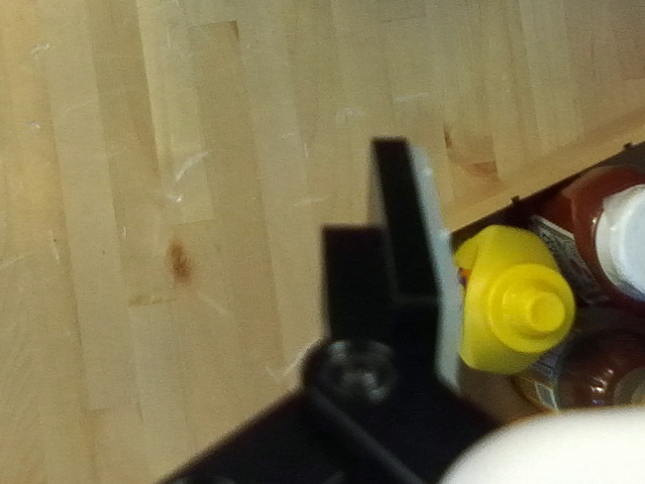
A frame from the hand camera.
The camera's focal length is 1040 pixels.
depth of the spot at pixel <299, 424>
(A) 283 millimetres
(B) 182 millimetres
(C) 439 millimetres
(D) 117 millimetres
Answer: D
Let me know whether the spot at pixel <36, 458> is farther from the camera than 1200 millimetres.
(A) Yes
(B) No
Answer: B
Of the two, the spot at pixel <219, 80> and the spot at pixel <400, 433>, which is closest to the camera?
(A) the spot at pixel <400, 433>
(B) the spot at pixel <219, 80>
Answer: A
The spot at pixel <504, 91> — depth?
(A) 616 millimetres
(B) 1041 millimetres
(C) 364 millimetres
Answer: A
What distance separates the spot at pixel <222, 15> from the spot at pixel <504, 91>?
(A) 173 millimetres
(B) 265 millimetres
Answer: A
